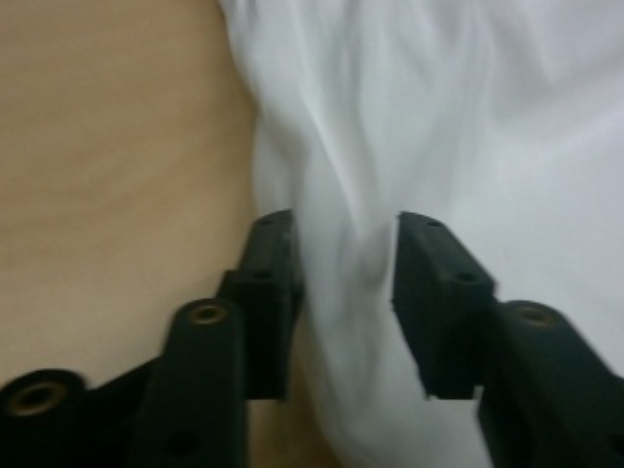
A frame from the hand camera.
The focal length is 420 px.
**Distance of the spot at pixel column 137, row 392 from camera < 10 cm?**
yes

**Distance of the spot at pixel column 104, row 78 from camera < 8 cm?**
no

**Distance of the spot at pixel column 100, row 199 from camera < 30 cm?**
yes

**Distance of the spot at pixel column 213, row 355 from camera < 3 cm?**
no

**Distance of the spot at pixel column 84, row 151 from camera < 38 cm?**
yes

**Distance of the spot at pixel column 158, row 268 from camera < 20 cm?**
yes

